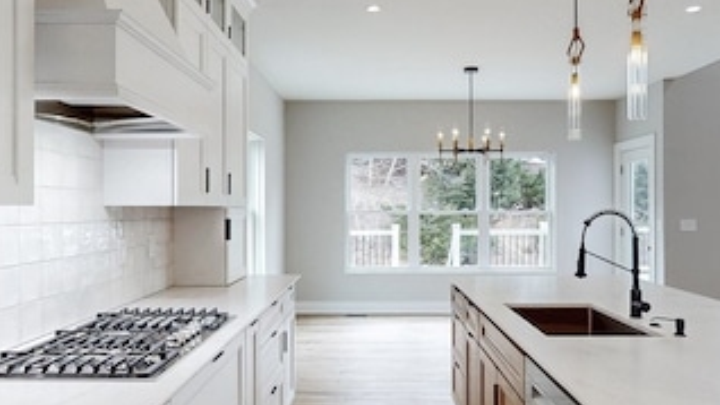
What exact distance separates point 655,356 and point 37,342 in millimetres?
2031

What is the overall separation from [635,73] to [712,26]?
2.65 m

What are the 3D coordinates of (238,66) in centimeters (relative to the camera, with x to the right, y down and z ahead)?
(-73, -82, 368)

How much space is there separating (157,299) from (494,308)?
1680mm

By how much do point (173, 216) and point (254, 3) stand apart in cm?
148

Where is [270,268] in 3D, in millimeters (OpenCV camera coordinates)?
(-973, 725, 6686)

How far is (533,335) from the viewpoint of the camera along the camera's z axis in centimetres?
214

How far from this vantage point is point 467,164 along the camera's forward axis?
305 inches

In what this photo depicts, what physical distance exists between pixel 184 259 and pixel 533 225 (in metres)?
5.21

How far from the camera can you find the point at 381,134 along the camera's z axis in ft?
25.4

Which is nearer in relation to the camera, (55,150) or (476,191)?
(55,150)

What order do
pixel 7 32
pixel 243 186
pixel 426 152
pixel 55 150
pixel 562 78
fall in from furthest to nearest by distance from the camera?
pixel 426 152, pixel 562 78, pixel 243 186, pixel 55 150, pixel 7 32

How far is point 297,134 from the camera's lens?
25.4ft

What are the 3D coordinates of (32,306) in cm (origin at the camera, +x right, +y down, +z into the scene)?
(-114, 36, 213)

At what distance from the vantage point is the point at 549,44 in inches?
197

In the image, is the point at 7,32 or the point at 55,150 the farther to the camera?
the point at 55,150

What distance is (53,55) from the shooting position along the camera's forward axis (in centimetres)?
153

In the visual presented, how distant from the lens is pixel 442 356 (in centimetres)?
547

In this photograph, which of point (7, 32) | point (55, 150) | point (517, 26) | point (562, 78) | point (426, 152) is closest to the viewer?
point (7, 32)

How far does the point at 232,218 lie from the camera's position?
3785mm

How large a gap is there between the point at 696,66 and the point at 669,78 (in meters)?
0.47

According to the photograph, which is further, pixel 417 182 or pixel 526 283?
pixel 417 182

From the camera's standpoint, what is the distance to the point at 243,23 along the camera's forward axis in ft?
12.8
